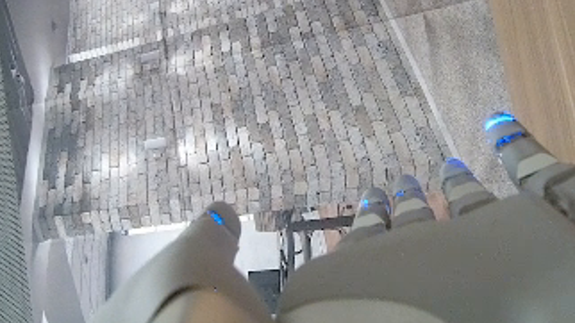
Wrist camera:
1. Not the pixel distance, the real one: how far is pixel <347, 31> from pixel <243, 43> in centimetres?
Approx. 15.9cm.
2. Not the pixel distance, the real one: how far is pixel <283, 265> from pixel <479, 56> in centimetres?
Approx. 38.0cm.
3. Not the pixel distance, the real one: how far is pixel <259, 90> from pixel <556, 113> in centimetres?
Approx. 38.3cm.
